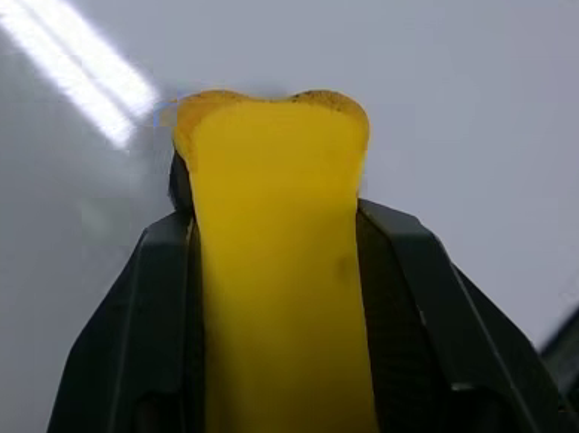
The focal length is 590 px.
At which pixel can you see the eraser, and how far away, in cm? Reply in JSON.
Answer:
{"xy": [277, 293], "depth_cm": 9.0}

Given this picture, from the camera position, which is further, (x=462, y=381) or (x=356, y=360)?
(x=356, y=360)

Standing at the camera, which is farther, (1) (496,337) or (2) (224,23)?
(2) (224,23)

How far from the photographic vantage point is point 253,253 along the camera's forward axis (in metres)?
0.09

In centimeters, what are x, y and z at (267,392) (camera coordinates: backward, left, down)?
(-8.8, 0.3, 2.6)

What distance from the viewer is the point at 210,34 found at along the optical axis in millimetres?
114

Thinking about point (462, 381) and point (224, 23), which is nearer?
point (462, 381)

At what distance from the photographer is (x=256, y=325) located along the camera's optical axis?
0.290 feet

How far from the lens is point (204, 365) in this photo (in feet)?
0.27

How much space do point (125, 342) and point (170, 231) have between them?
0.082ft

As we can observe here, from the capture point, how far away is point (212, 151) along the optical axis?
0.306 ft

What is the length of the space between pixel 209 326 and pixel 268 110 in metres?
0.04

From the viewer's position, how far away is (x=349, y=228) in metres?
0.10

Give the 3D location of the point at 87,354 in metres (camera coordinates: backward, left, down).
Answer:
(-0.066, 0.023, 0.016)

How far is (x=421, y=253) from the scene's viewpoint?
0.264 feet

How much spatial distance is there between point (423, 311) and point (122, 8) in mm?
81

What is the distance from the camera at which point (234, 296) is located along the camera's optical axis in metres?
0.09

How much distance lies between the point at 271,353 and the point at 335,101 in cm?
4.4
